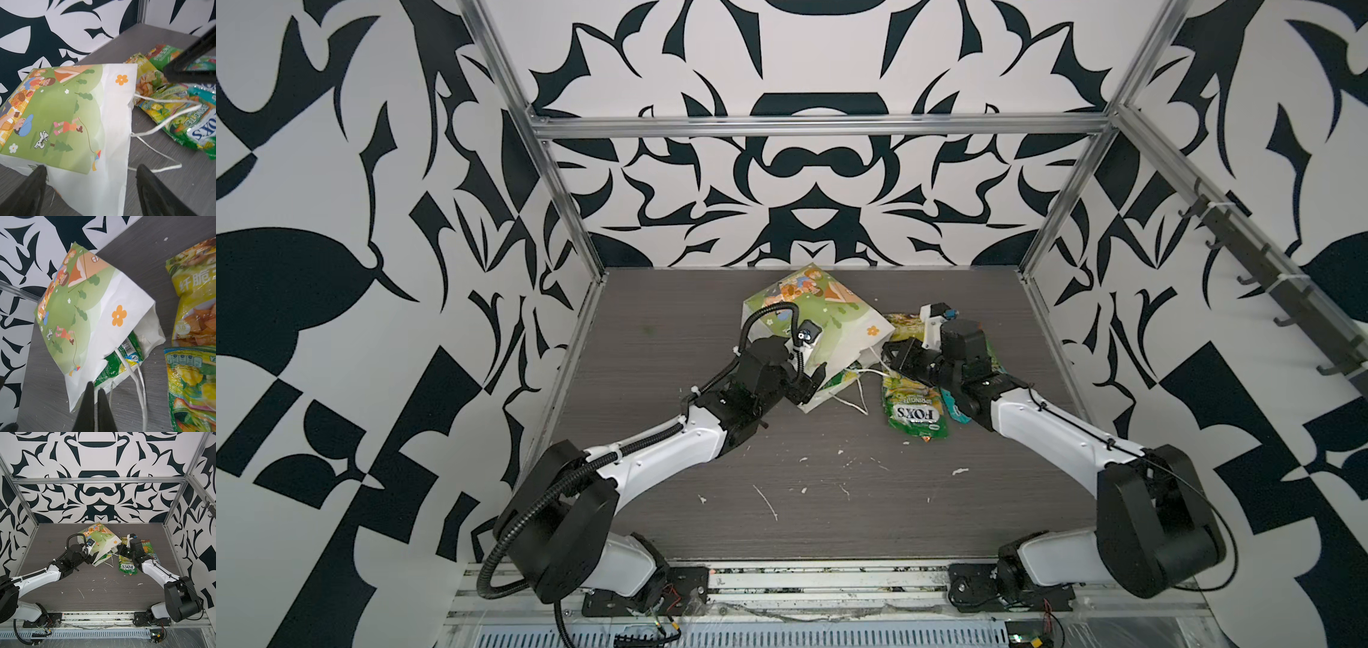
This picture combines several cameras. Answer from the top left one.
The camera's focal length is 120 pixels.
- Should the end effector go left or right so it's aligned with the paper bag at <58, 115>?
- left
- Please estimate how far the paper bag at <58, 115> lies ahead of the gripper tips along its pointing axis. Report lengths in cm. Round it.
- around 12 cm
